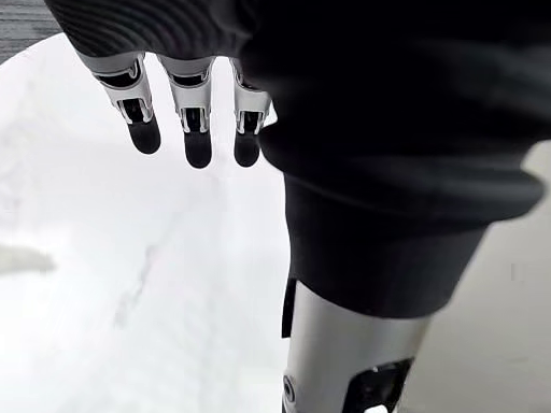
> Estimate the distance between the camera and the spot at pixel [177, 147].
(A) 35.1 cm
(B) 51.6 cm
(A)
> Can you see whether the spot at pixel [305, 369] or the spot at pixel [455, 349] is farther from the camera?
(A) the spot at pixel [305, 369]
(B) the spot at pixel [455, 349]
(B)
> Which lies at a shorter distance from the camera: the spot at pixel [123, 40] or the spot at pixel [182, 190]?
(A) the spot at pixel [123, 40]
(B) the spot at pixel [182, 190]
(A)
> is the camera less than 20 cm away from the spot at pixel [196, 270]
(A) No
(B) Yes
(A)
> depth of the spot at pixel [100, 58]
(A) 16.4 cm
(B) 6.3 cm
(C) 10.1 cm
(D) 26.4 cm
(C)
